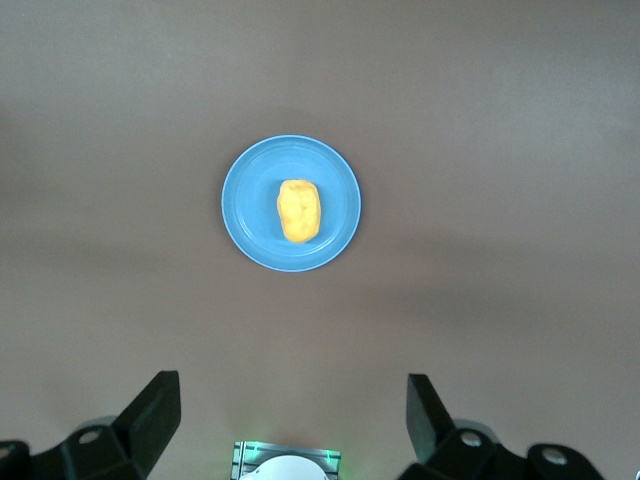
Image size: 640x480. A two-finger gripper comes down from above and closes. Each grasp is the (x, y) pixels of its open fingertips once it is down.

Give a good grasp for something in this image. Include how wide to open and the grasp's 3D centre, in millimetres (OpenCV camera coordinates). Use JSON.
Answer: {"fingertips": [[271, 210], [326, 210]], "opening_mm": 79, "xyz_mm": [-34, -45, 562]}

